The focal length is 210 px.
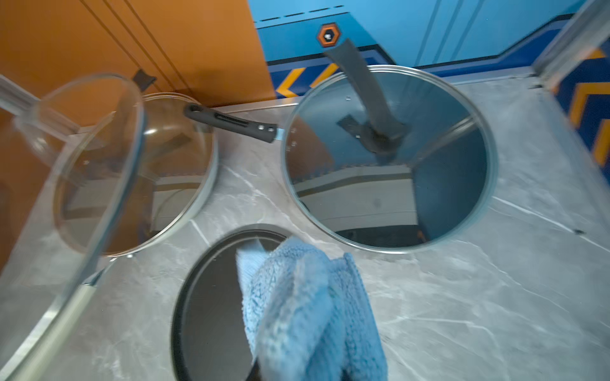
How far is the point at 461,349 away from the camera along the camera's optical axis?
0.291 metres

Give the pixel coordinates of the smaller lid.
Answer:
[389,158]

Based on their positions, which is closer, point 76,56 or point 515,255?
point 515,255

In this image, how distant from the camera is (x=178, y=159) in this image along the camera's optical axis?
1.483ft

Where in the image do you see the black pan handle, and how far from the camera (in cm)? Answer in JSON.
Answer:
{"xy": [231, 124], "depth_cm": 37.8}

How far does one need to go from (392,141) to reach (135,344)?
504 mm

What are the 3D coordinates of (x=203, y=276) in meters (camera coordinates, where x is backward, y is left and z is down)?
(-0.376, 0.168, 0.149)

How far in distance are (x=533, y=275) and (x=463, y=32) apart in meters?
0.411

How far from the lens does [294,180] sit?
0.344 meters

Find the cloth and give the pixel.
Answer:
(307, 313)

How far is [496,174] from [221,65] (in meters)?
0.522

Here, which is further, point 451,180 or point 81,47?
point 81,47

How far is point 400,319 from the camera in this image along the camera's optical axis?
314 millimetres

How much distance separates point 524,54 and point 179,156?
0.759 metres

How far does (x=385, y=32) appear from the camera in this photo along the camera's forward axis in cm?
41.1

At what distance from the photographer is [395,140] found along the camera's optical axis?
278mm

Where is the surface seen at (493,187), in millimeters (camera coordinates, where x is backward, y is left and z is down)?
(-277, -254, 2)

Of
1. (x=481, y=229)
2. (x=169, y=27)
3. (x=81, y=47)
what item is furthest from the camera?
(x=81, y=47)

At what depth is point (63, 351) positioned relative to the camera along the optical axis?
0.372 m

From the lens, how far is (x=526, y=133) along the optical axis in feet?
1.283
